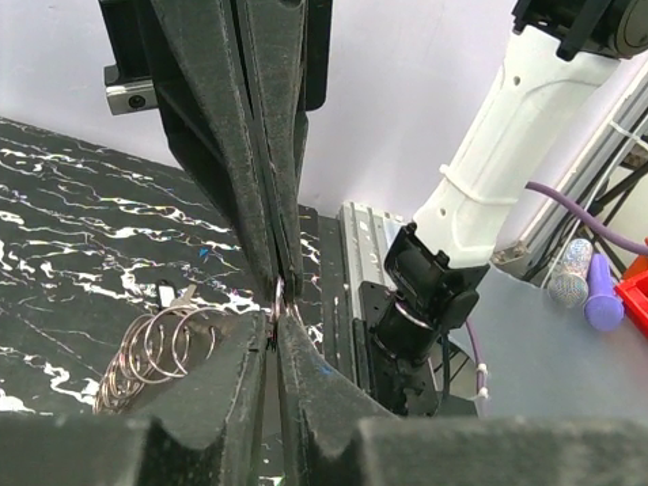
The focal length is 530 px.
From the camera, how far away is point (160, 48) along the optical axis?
0.157 metres

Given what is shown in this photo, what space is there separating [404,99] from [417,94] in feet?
0.061

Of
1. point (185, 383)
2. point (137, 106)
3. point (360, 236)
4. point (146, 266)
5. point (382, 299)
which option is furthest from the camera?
point (360, 236)

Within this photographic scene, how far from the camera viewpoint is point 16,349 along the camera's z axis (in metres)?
0.410

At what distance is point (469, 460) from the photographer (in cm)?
3.3

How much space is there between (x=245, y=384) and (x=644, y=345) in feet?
2.834

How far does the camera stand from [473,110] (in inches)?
29.36

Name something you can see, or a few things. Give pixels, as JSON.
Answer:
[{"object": "keyring", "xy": [159, 350]}]

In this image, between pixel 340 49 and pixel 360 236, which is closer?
pixel 340 49

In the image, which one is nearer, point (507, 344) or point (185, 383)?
point (185, 383)

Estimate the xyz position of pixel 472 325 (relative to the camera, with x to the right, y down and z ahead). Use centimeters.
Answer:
(17.6, 9.9, 65.2)

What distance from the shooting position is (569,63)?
38.2cm

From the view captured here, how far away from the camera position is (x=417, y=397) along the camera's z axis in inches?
21.02

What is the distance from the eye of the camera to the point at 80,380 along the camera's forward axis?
411mm

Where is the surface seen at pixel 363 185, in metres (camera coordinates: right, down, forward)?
(0.057, -0.085, 0.805)

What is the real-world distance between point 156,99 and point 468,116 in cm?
64.3

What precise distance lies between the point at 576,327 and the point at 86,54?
0.765 meters

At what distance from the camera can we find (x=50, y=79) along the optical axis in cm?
68.9
